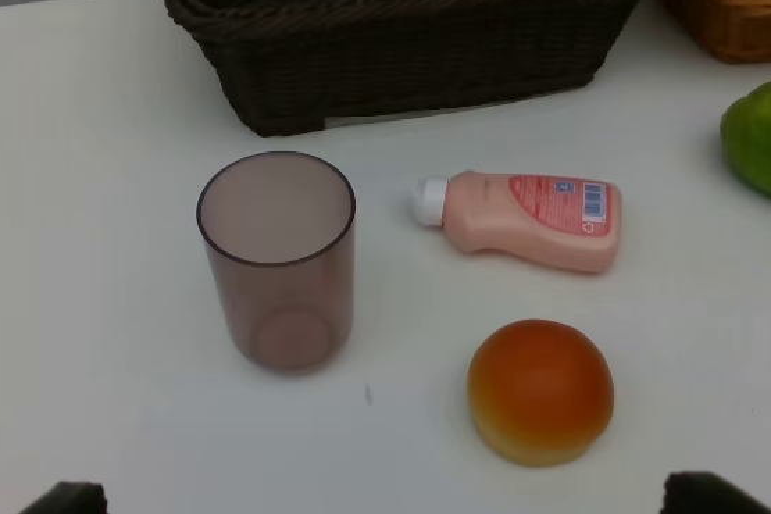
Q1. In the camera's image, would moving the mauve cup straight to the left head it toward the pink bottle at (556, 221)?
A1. no

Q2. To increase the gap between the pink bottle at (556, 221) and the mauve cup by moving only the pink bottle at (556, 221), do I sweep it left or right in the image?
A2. right

